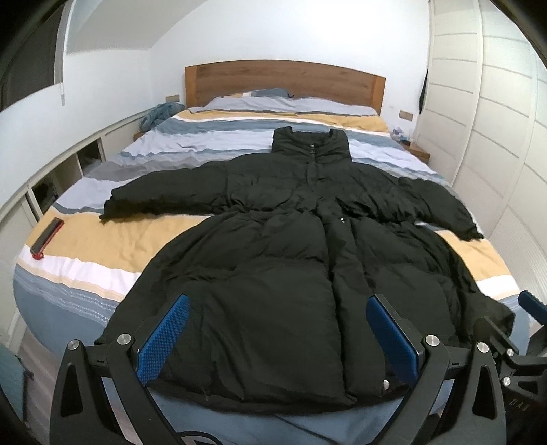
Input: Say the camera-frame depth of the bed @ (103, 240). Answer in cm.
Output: approximately 36.8 cm
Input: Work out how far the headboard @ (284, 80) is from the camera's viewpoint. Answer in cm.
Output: approximately 146.9 cm
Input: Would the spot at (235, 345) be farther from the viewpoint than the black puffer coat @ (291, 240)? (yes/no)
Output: no
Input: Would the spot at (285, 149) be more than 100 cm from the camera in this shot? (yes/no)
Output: no
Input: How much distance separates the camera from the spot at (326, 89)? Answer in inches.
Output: approximately 58.3 in
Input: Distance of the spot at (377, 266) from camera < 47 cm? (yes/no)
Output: yes
